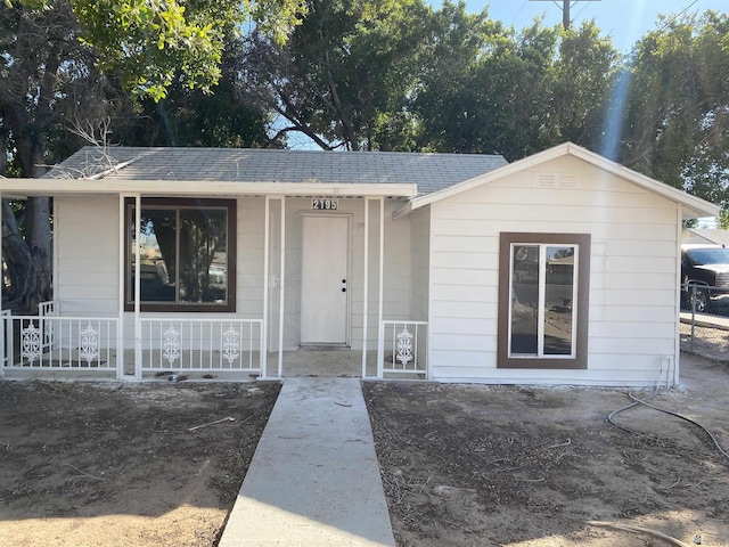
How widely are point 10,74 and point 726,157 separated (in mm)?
15633

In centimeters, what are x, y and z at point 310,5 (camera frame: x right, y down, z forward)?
(-164, -814, 1603)

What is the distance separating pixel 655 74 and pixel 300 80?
1016 cm

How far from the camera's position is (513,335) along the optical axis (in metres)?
6.84

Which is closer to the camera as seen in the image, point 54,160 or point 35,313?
point 35,313

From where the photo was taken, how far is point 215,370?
21.9 ft

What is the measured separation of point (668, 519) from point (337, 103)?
15781 mm

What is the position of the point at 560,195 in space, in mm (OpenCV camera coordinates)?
(2500, -993, 6719)

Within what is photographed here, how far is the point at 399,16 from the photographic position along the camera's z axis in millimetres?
17016

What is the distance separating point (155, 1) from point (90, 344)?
417 cm

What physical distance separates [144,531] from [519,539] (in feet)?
7.41

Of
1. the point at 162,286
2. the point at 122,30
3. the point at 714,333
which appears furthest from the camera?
the point at 714,333

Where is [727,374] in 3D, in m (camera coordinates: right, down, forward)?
(5.34, 1.48, 7.77)

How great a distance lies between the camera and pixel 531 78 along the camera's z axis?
1631 centimetres

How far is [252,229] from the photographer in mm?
8344

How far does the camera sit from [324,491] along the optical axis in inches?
142

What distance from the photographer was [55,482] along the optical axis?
3.81 metres

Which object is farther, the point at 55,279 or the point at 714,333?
the point at 714,333

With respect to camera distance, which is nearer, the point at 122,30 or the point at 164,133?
the point at 122,30

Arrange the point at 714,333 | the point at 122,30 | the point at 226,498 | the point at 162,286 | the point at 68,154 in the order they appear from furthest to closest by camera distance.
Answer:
1. the point at 68,154
2. the point at 714,333
3. the point at 162,286
4. the point at 122,30
5. the point at 226,498

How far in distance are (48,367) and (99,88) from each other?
25.3 ft

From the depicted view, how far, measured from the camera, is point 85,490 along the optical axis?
3686mm

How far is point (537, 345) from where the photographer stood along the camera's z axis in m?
6.84
